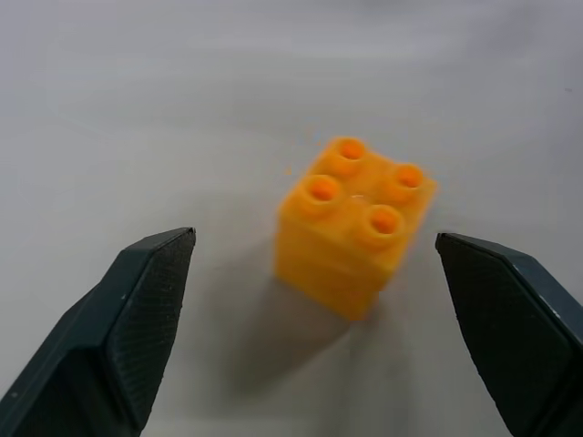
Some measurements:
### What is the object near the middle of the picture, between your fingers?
It is an orange toy building brick.

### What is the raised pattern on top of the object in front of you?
Four round, hollow studs

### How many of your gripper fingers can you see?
I can see two gripper fingers.

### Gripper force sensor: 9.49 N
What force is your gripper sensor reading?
9.49 N

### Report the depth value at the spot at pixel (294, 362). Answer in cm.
10.2 cm

